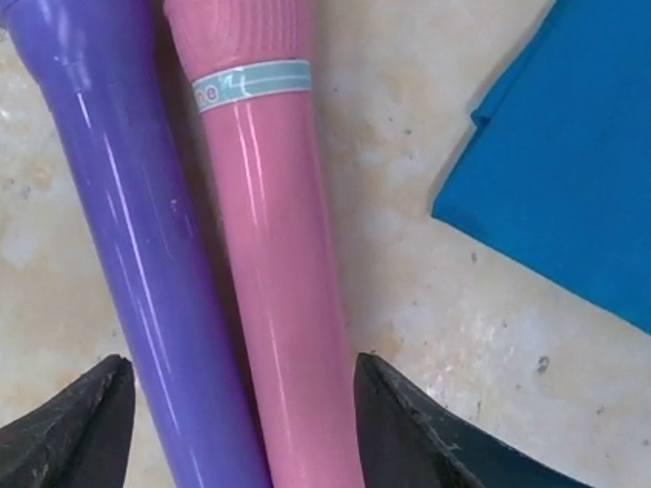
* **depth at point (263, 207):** 20 centimetres.
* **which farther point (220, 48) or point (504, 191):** Point (504, 191).
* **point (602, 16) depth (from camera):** 21 centimetres.
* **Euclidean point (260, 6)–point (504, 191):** 10 centimetres.
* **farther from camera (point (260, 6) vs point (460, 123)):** Point (460, 123).
